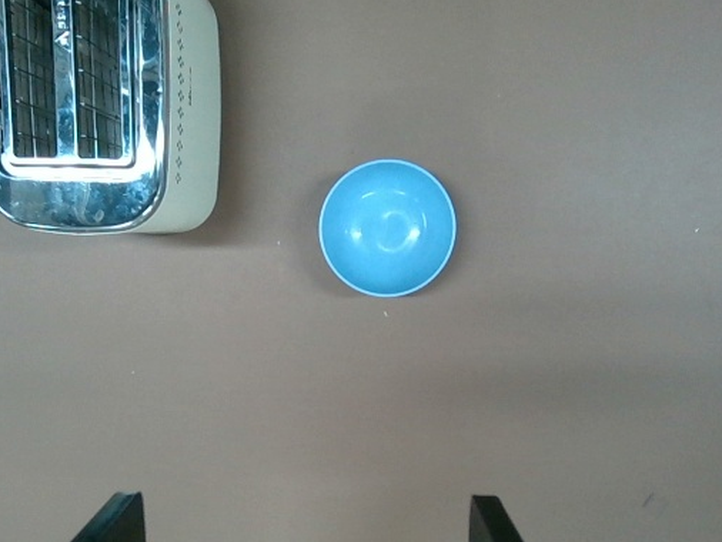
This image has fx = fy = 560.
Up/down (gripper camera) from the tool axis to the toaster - Up.
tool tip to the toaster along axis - 12 inches.
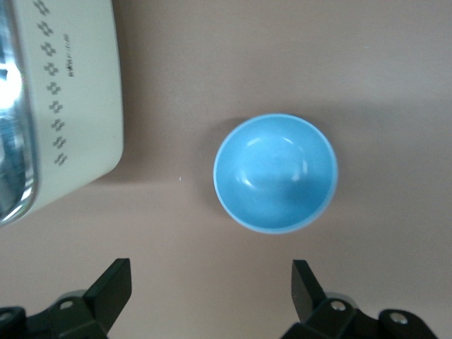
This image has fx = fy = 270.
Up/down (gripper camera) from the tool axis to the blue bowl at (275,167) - Up.
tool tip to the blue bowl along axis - 7 inches.
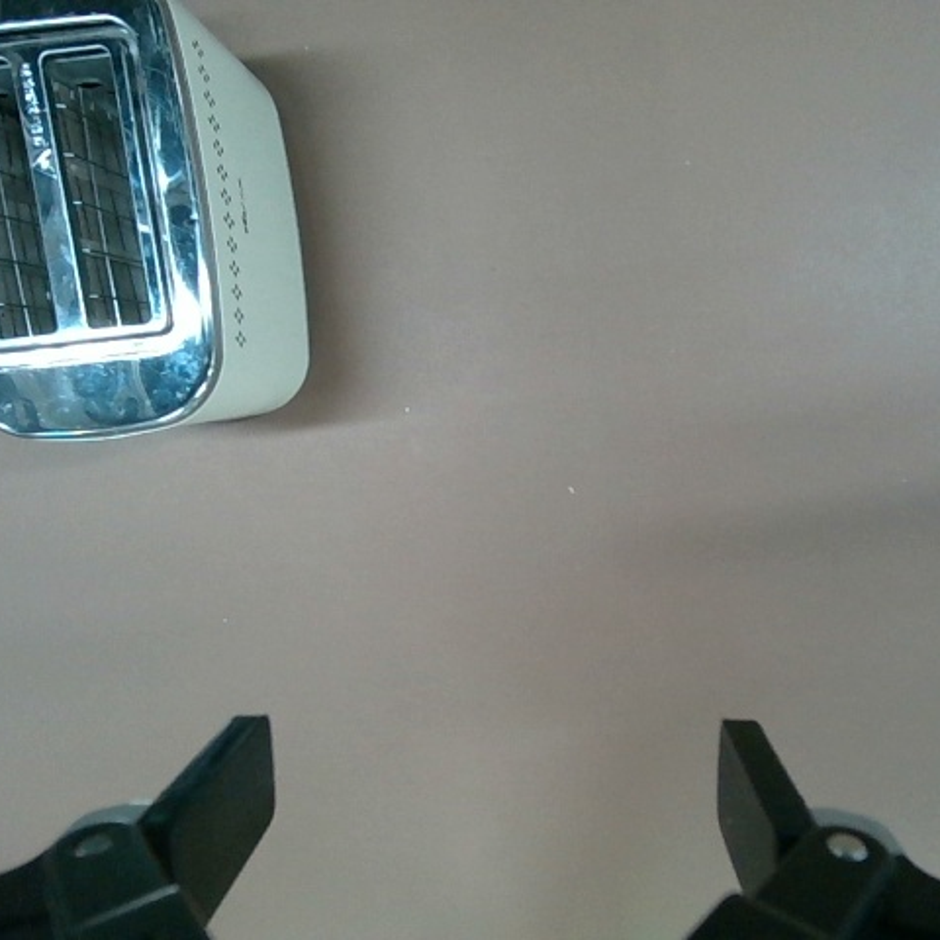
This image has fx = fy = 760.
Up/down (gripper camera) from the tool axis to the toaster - Up.
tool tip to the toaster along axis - 11 inches.
